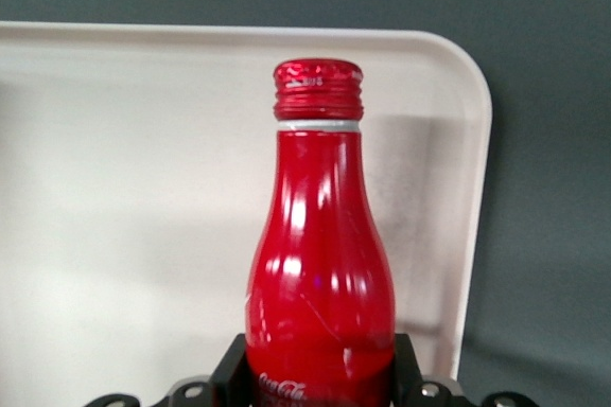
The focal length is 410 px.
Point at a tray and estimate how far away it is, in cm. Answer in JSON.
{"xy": [137, 128], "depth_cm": 21.7}
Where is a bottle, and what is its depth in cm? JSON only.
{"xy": [320, 302], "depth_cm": 11.2}
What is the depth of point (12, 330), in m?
0.237
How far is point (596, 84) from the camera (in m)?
0.170
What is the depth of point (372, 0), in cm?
19.0
